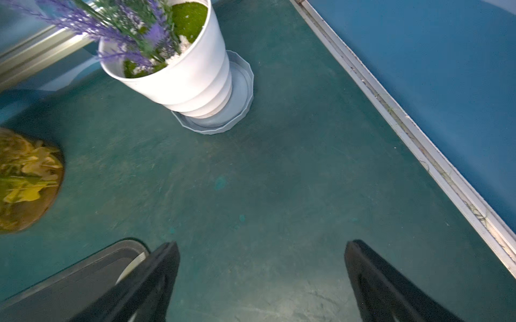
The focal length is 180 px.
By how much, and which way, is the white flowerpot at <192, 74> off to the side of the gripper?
Left: 6.8 cm.
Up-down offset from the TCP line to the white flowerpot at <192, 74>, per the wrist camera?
Up: 7.4 cm.
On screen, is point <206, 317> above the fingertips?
No.
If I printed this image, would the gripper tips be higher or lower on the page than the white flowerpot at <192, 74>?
Lower.
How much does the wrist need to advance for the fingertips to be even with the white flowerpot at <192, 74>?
13.8 cm.
